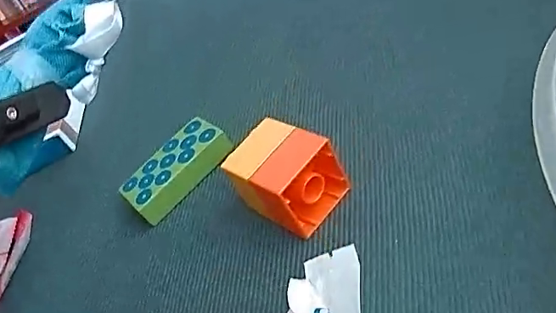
In Hebrew reading order, which of the orange brick at (288, 175) or the green studded brick at (175, 171) would be read last? the green studded brick
When the green studded brick at (175, 171) is pulled away from the orange brick at (288, 175), which side of the green studded brick at (175, 171) goes first, left or right? left
